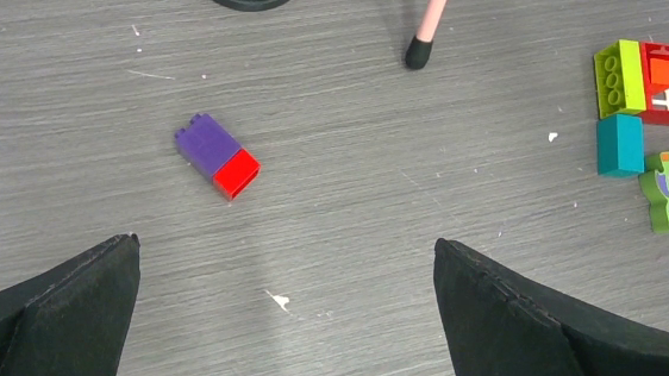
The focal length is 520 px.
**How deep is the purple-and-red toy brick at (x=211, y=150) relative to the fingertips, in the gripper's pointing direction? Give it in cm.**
18 centimeters forward.

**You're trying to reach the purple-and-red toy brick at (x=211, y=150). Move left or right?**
From what I can see, left.

